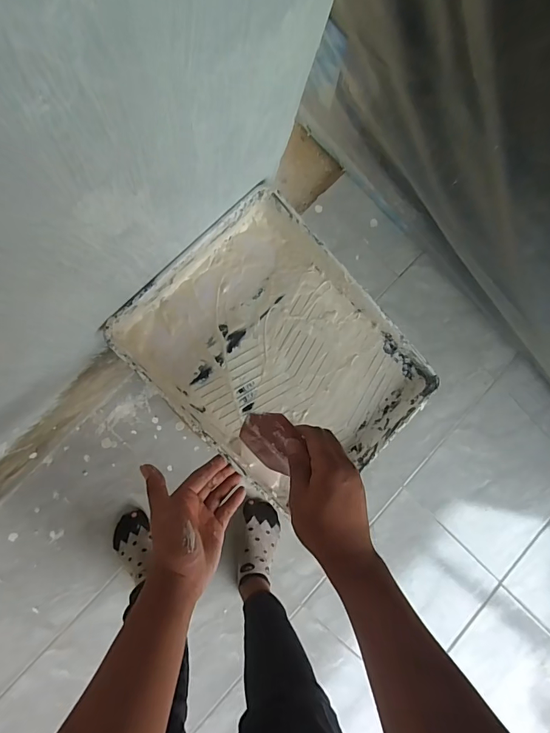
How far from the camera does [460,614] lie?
3.426ft

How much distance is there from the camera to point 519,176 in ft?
1.769

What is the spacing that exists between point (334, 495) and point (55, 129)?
1.084ft

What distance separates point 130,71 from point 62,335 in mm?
275

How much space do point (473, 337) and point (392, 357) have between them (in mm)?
624

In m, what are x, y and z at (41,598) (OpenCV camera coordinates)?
(-0.526, 0.524, 0.899)

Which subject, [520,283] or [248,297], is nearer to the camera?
[248,297]

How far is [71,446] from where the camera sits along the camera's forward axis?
91.1 centimetres

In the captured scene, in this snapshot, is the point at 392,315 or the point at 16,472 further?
the point at 392,315

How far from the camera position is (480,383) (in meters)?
1.056

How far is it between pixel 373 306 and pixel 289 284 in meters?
0.117

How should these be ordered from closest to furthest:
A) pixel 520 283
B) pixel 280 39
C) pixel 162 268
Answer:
pixel 280 39
pixel 162 268
pixel 520 283

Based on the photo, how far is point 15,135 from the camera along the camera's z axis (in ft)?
0.522

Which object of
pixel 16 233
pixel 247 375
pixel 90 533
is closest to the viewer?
pixel 16 233

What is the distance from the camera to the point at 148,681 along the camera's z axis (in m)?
0.323

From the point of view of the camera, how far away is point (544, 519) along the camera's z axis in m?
1.105

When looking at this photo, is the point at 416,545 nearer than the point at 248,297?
No

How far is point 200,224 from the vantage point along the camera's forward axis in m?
0.438

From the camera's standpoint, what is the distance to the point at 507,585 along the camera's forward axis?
43.33 inches

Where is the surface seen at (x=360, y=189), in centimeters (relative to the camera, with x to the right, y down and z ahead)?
(21.9, -45.1, 101.7)

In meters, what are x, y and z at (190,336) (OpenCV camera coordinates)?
(-0.114, -0.041, 0.540)

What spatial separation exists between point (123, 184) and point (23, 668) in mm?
1117

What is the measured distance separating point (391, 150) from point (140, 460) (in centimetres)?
85.4
